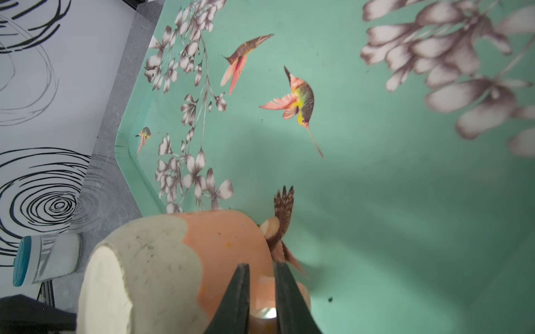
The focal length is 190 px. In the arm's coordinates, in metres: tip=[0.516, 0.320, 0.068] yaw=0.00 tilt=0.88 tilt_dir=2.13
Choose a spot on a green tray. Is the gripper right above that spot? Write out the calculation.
Green tray: pixel (409, 237)
Going straight down, the gripper lands at: (298, 256)
Gap right in the picture ≈ 0.066 m
Gap up in the picture ≈ 0.017 m
Picture right, in the arm's axes = (cos(yaw), sin(yaw)) = (cos(0.00), sin(0.00)) = (1.000, 0.000)
Picture up, in the arm's axes = (-sin(yaw), cos(yaw)) = (0.000, 1.000)
Move = gap right × picture right + gap up × picture up = 0.066 × (1.000, 0.000) + 0.017 × (0.000, 1.000) = (0.066, 0.017) m
New position = tip + move = (0.516, 0.320) + (0.066, 0.017) = (0.582, 0.337) m
Distance to move = √(0.066² + 0.017²) = 0.068 m
Lined up (within 0.02 m)? 0.068 ≥ 0.02, so no
